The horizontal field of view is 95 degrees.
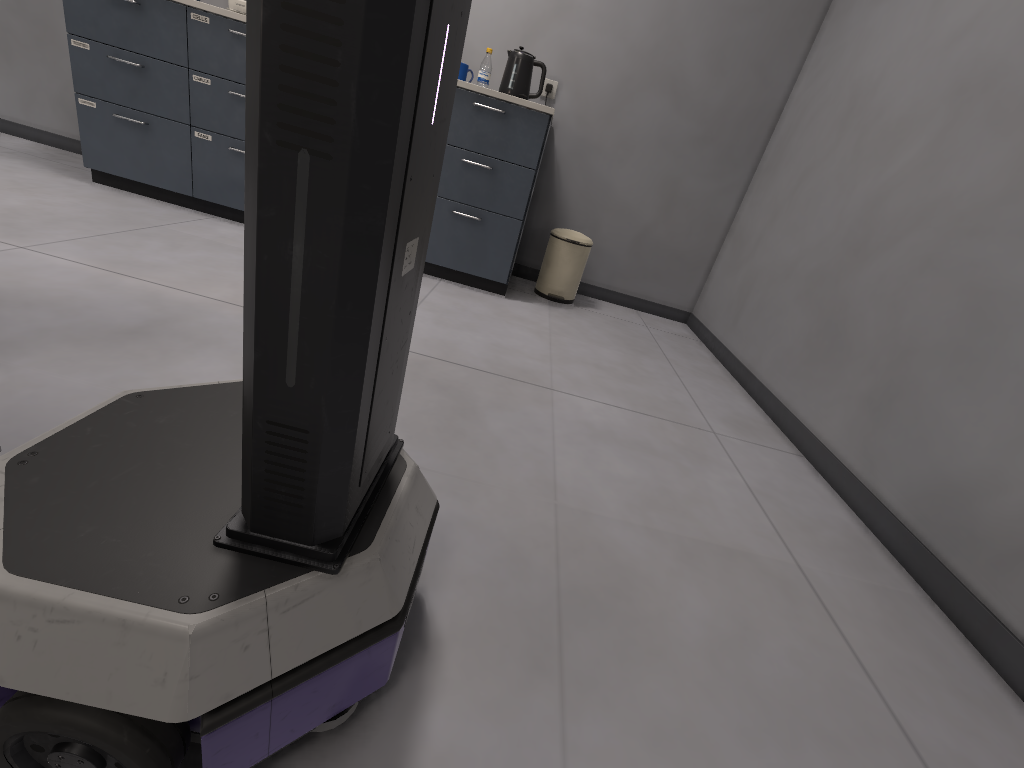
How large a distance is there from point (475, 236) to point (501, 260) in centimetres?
17.5

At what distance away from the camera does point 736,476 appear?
140.5cm

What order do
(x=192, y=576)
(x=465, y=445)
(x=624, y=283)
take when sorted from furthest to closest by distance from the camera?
(x=624, y=283)
(x=465, y=445)
(x=192, y=576)

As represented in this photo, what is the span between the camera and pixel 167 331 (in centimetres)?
129.2

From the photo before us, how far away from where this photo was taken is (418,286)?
0.55m

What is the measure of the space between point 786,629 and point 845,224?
62.54 inches

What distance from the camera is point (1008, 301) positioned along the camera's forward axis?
1.13 metres

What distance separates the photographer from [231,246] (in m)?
2.07

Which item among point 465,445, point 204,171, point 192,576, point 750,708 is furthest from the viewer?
point 204,171

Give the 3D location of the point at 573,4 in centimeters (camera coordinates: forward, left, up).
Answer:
(239.2, -31.6, 195.3)

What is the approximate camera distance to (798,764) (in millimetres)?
682

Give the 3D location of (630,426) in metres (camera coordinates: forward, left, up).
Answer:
(1.517, -0.387, -0.139)

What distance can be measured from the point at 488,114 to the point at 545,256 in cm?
79.3

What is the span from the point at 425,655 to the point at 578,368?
1318 mm

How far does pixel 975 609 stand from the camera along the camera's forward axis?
1.02m

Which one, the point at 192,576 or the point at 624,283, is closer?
the point at 192,576

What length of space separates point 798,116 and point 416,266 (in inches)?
106.73

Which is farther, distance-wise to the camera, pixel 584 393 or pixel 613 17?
pixel 613 17

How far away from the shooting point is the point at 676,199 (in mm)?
2751

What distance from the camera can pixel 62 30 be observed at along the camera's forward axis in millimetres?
2583

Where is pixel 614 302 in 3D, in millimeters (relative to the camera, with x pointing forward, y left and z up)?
(3025, -667, 530)

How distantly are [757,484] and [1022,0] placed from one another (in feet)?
5.07

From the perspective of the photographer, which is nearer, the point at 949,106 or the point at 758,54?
the point at 949,106
